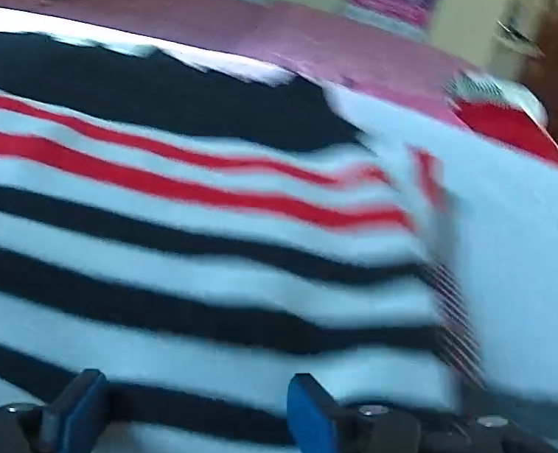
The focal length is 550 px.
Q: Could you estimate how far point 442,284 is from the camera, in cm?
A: 26.5 cm.
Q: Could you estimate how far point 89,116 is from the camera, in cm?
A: 26.8 cm.
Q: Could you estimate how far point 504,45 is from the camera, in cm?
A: 271.9 cm.
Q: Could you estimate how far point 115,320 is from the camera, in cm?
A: 17.0 cm.
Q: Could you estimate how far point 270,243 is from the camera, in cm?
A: 20.7 cm.
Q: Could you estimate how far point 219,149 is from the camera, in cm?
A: 26.0 cm.
